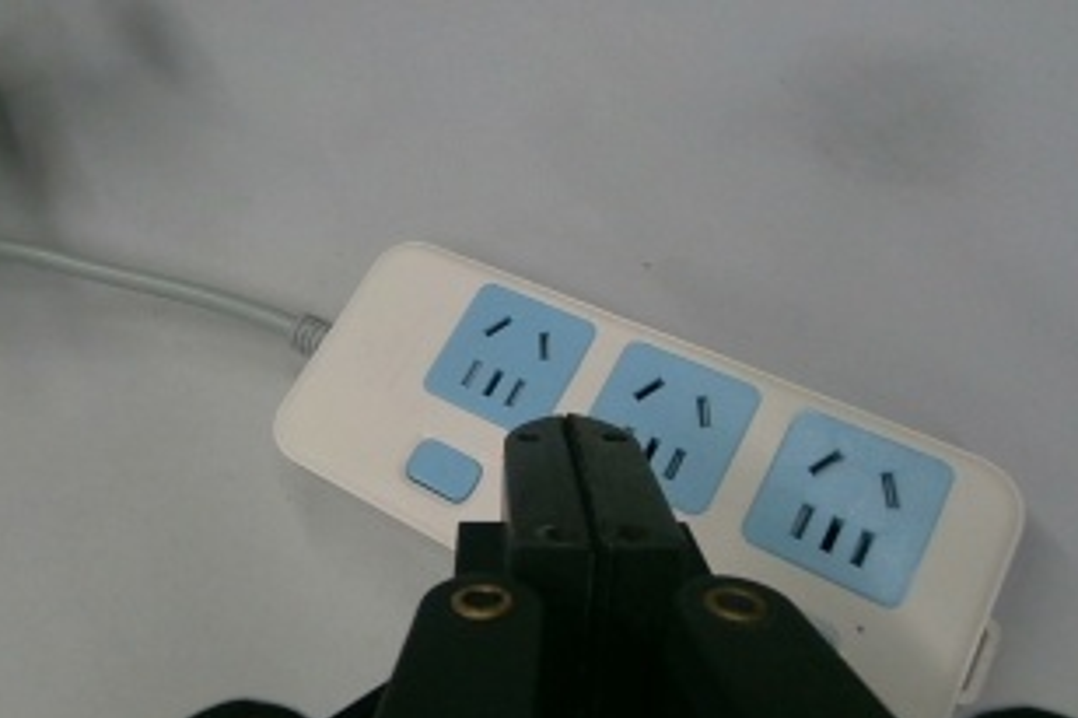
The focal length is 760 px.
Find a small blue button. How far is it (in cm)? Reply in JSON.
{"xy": [442, 467], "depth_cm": 18.4}
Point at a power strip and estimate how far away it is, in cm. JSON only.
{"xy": [838, 509], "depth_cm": 16.0}
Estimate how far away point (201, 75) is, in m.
0.305
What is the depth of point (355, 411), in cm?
19.6
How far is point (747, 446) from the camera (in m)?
0.169
